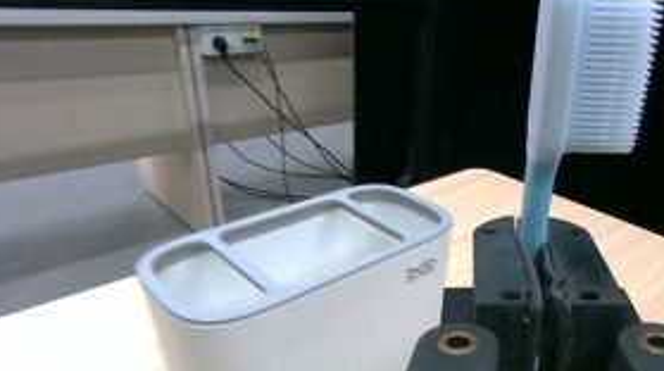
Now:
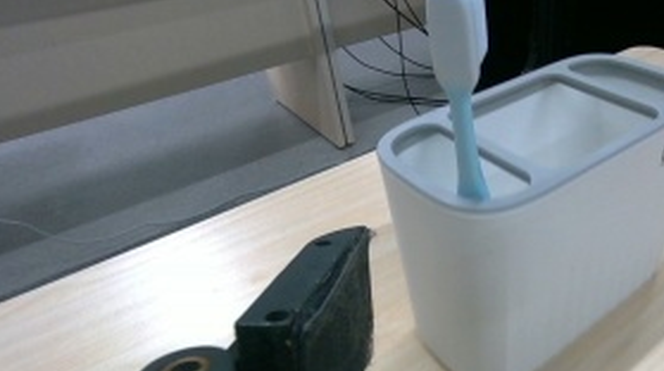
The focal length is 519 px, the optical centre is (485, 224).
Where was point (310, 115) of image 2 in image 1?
[181, 207]
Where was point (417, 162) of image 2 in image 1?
[188, 276]
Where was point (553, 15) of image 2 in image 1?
[429, 129]
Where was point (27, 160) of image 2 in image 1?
out of view
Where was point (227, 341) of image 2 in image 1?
out of view
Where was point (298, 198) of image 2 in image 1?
[102, 301]
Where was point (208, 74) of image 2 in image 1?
[62, 161]
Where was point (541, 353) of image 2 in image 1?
out of view
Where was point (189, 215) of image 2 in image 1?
[13, 312]
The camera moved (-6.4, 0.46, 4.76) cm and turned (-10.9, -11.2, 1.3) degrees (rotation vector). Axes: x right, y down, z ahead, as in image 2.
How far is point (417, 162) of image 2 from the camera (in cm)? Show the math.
In image 1: (188, 276)
Lens distortion: small
With the camera's turn undone = (188, 276) rotated by (10.9, 11.2, -1.3) degrees = (311, 182)
Disparity in x = 311 - 417 = -106 px
Pixels from centre = 311 - 485 = -174 px
Depth = (focal length * move right - pixels from centre * move ahead) / disparity = (519 * (-6.4) - (-174) * 4.76) / (-106) = (-3321.6 - (-828.24)) / (-106) = -2493.36 / (-106) = 23.5 cm
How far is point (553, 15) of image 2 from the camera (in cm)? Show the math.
In image 1: (429, 129)
Lens distortion: small
With the camera's turn undone = (429, 129) rotated by (10.9, 11.2, -1.3) degrees = (527, 22)
Disparity in x = 527 - 553 = -26 px
Pixels from centre = 527 - 485 = 42 px
Depth = (focal length * move right - pixels from centre * move ahead) / disparity = (519 * (-6.4) - 42 * 4.76) / (-26) = (-3321.6 - 199.92) / (-26) = -3521.52 / (-26) = 135.4 cm
